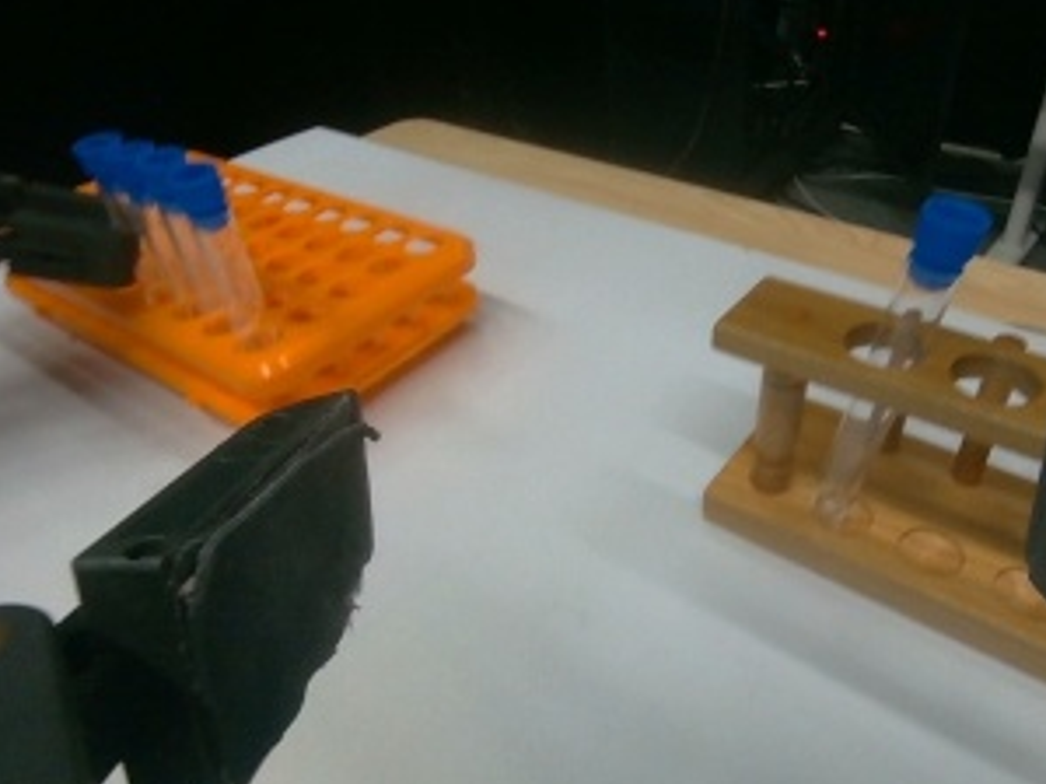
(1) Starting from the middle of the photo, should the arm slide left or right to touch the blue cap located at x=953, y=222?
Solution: right
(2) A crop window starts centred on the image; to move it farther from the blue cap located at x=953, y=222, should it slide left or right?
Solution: left
